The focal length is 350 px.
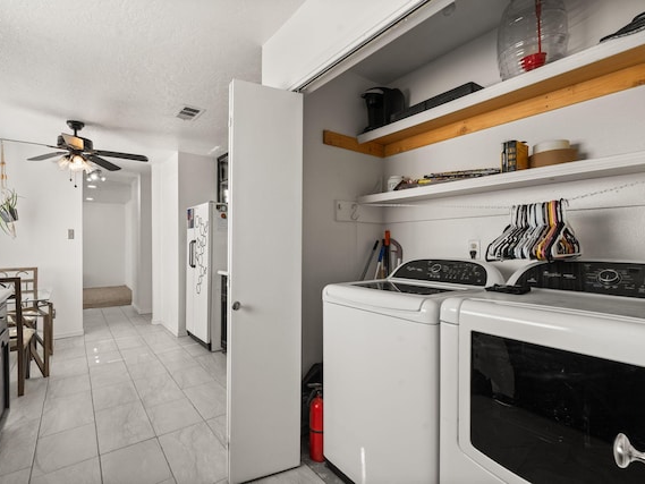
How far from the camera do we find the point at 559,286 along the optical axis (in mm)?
1478

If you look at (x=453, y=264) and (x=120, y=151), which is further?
(x=120, y=151)

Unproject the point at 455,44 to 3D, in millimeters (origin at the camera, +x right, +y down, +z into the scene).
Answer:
(785, -1173, 2112)

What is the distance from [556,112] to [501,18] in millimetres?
525

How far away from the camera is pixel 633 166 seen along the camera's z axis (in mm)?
1299

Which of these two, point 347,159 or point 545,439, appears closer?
point 545,439

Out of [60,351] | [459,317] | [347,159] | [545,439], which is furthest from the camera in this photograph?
[60,351]

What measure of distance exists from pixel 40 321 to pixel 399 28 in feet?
17.3

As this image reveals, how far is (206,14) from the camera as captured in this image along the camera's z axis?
1.86 m

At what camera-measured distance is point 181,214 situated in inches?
178

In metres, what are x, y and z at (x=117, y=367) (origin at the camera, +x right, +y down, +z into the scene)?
(-2.04, 1.25, 3.40)

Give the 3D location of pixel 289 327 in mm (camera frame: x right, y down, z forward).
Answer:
(-184, 469, 1923)

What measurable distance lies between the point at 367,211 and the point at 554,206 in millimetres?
1147

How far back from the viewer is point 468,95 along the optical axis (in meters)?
1.77

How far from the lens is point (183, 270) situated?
4.58 meters

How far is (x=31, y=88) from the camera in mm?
2626

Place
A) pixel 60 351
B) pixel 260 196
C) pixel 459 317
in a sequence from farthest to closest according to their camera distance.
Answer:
pixel 60 351
pixel 260 196
pixel 459 317

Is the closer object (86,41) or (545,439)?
(545,439)

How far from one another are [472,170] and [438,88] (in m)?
0.73

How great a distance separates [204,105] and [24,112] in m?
1.66

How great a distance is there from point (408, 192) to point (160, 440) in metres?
2.17

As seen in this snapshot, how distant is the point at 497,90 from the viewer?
164 centimetres

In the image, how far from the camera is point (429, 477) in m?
1.35
